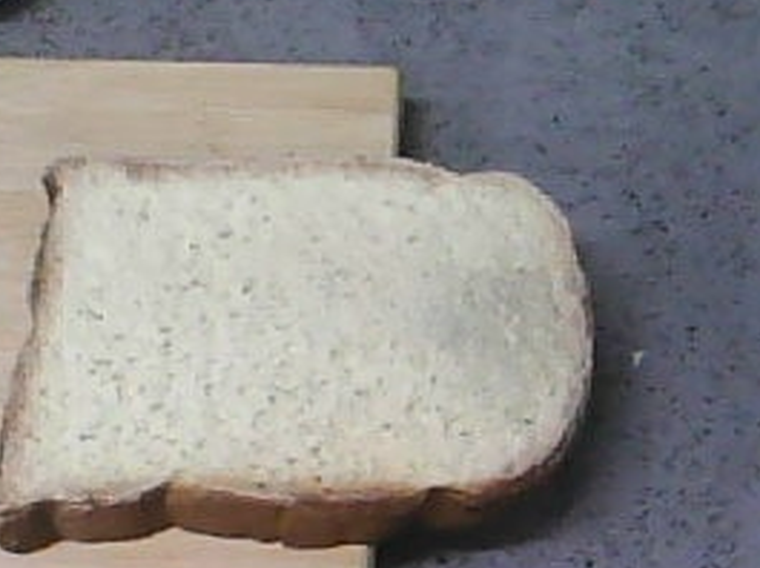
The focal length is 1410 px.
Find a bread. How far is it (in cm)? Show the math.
Position in the image: (311, 354)
Opposite edges: (21, 355), (589, 355)
Size in the image = 589 - 21 = 568 px
Actual size ~ 13.5 cm
Depth = focal length * actual size / size in the image = 1410 * 13.5 / 568 = 33.5 cm
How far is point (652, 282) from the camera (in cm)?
38.3
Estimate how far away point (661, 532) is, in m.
0.34
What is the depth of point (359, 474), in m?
0.32
